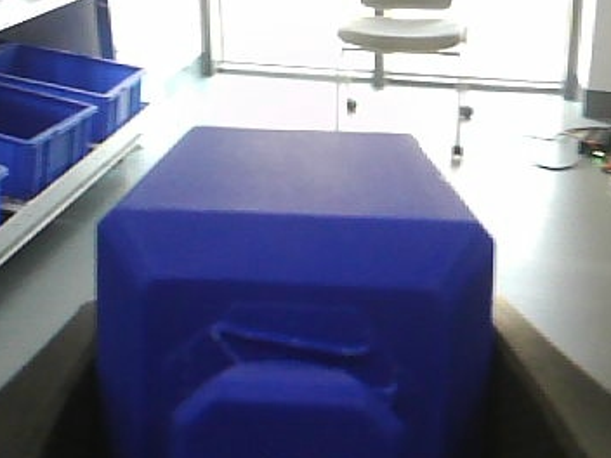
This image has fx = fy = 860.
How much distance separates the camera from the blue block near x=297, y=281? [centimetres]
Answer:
~9 centimetres
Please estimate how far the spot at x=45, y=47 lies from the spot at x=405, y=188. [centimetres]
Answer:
~282 centimetres
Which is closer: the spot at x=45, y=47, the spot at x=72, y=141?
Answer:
The spot at x=72, y=141
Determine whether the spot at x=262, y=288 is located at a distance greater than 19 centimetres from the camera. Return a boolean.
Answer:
False
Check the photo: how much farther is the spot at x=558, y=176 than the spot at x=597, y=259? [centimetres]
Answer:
~54 centimetres
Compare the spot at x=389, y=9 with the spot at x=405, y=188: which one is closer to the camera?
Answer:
The spot at x=405, y=188
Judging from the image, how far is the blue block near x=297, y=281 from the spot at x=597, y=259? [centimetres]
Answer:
~242 centimetres
